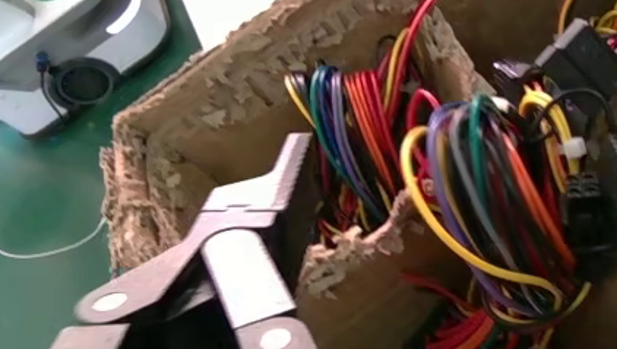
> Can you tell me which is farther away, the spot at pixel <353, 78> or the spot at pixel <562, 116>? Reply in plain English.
The spot at pixel <353, 78> lies farther out.
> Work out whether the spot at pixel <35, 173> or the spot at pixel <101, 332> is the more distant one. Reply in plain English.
The spot at pixel <35, 173>, it's more distant.
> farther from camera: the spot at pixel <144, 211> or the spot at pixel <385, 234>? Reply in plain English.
The spot at pixel <144, 211> sits farther back.
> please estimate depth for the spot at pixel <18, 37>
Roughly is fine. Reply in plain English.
About 182 centimetres.
